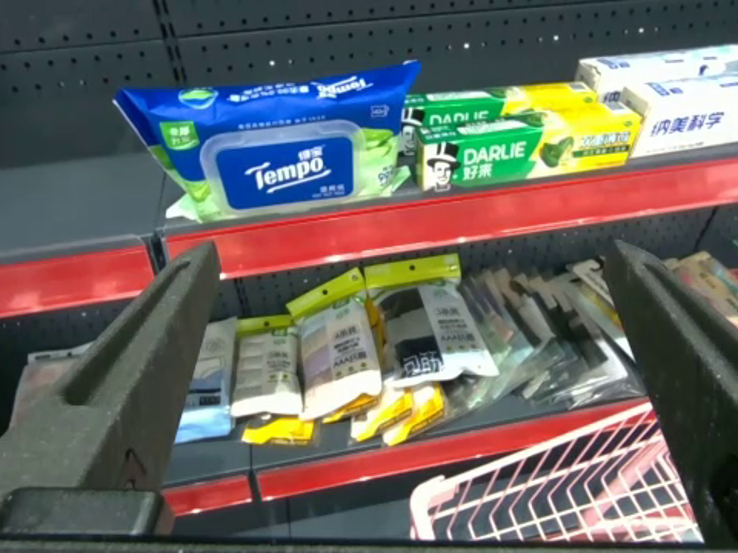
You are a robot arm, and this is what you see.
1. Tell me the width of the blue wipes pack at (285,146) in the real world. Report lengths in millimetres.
Approximately 100 millimetres
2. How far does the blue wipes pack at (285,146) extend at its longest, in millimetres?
Approximately 182 millimetres
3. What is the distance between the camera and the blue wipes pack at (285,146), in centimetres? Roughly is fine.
Approximately 37 centimetres
